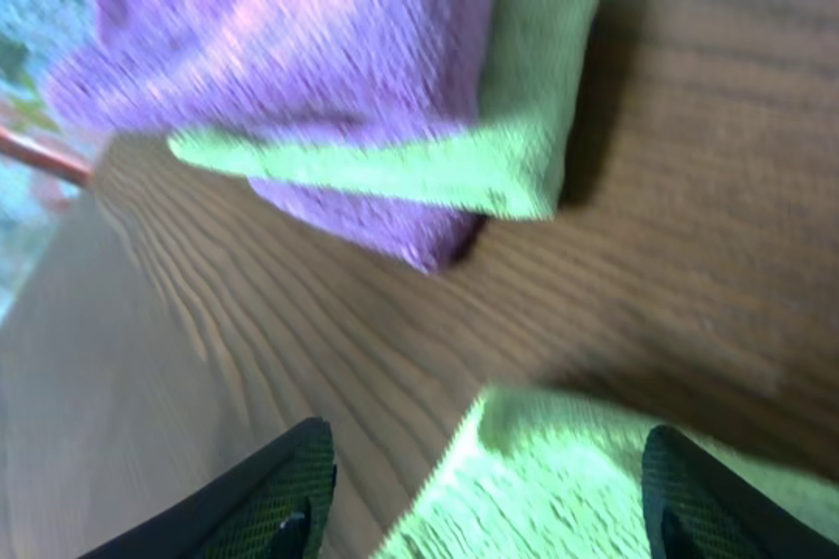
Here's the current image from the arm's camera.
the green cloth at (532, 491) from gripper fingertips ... 47 millimetres
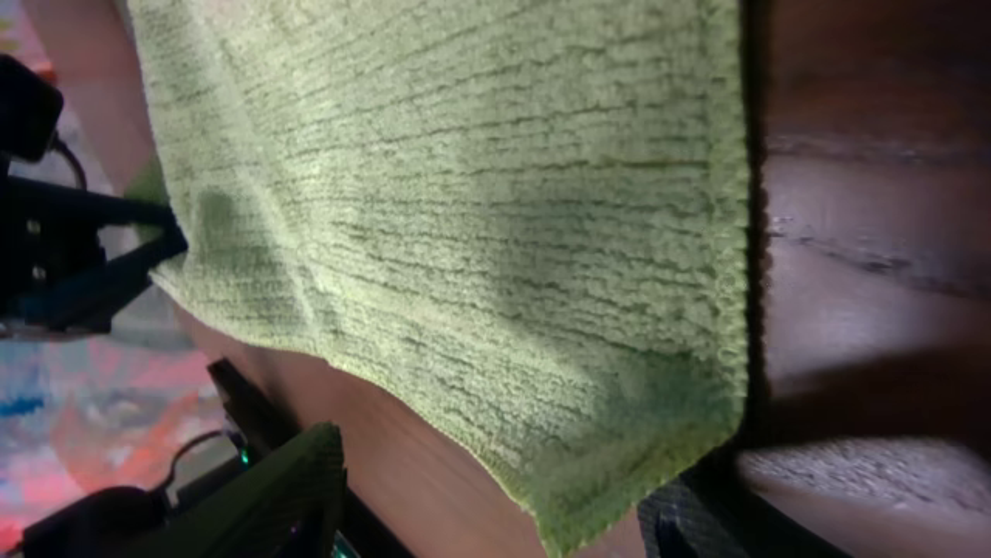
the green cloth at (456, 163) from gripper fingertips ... 60 millimetres
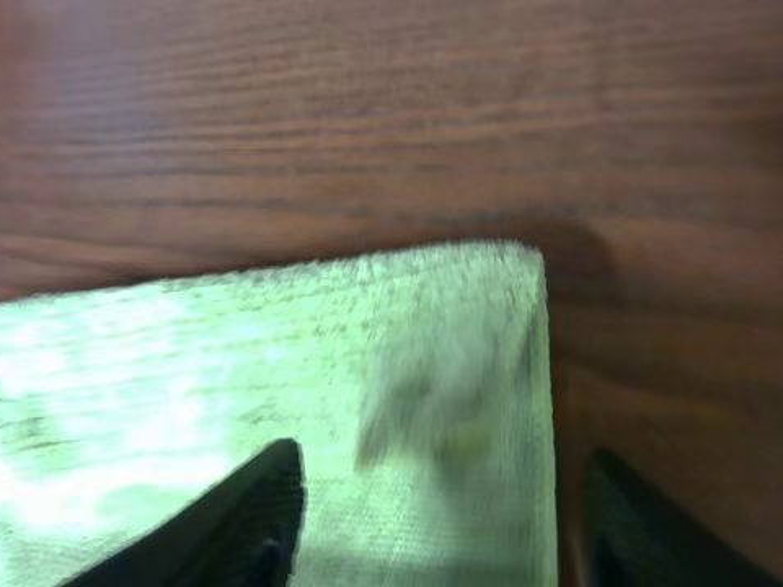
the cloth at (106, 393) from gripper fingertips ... 131 millimetres
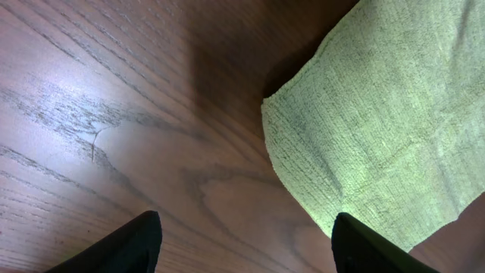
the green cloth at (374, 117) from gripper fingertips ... 178 millimetres
